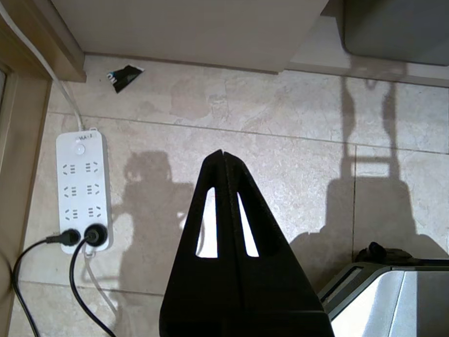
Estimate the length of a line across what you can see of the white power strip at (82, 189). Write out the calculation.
Real size ≈ 22.3 cm
Endpoints: (79, 131), (87, 253)
Apparent size = √((87 − 79)² + (253 − 131)²) = 122 px
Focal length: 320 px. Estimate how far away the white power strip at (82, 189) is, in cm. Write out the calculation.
Distance = focal length × real size / apparent size = 320 × 22.3 / 122 = 58.5 cm
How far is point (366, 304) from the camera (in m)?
0.361
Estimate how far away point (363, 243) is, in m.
0.611
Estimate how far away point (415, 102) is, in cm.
64.9
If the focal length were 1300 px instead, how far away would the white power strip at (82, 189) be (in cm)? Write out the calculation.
Distance = focal length × real size / apparent size = 1300 × 22.3 / 122 = 237.6 cm
